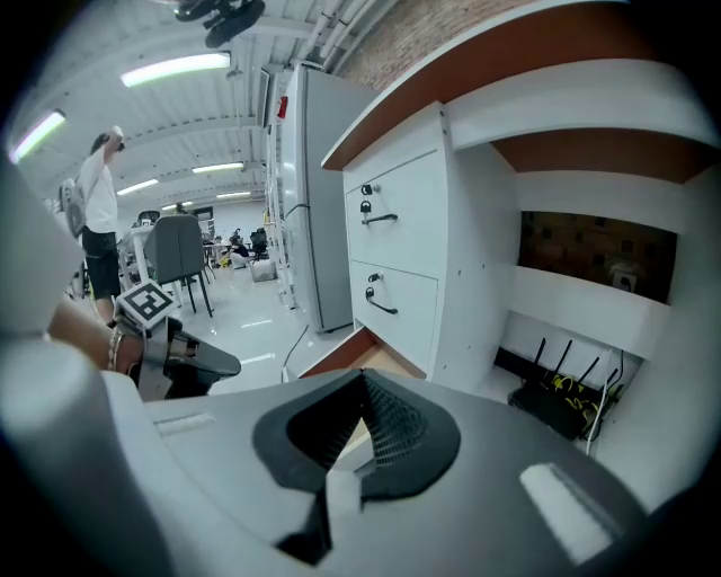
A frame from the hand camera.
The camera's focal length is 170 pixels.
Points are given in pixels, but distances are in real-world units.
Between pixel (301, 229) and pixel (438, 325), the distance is six hundred eighty-eight millimetres.
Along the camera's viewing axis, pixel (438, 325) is two hundred fifty millimetres out.
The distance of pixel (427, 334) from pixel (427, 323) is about nineteen millimetres.
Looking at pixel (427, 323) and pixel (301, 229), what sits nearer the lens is pixel (427, 323).
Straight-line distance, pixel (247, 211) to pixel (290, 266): four thousand one hundred thirty-seven millimetres.
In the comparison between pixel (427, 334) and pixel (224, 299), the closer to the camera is pixel (427, 334).
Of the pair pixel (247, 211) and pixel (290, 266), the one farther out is pixel (247, 211).
